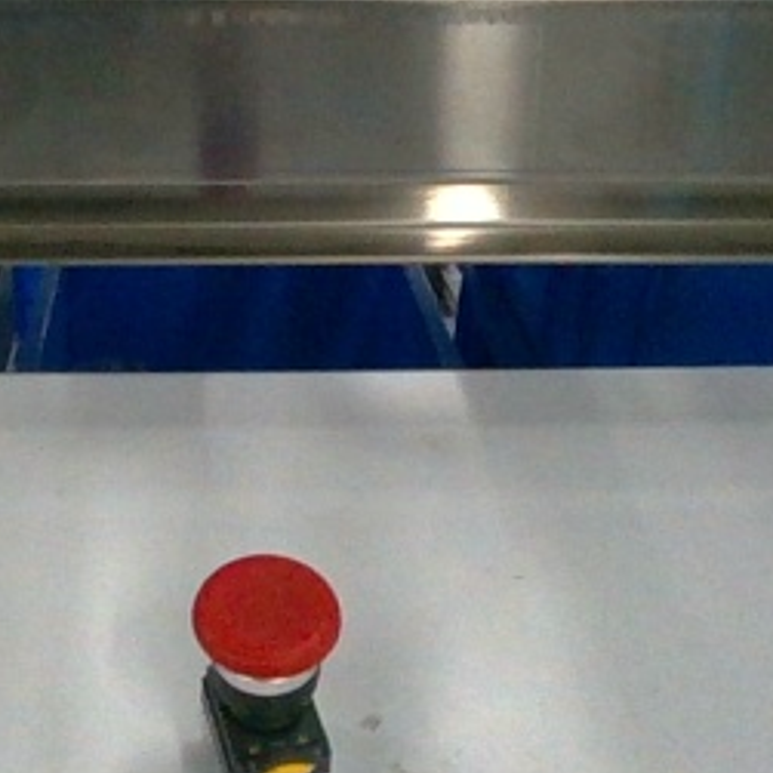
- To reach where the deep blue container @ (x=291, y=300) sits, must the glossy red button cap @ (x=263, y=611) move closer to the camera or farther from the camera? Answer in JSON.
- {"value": "farther"}
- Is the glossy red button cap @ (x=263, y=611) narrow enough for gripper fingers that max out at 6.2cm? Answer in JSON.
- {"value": true}
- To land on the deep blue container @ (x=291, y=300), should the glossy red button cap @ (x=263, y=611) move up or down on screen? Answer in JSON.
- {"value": "up"}
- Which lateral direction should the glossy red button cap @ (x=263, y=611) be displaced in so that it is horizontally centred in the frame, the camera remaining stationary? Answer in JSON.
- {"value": "right"}
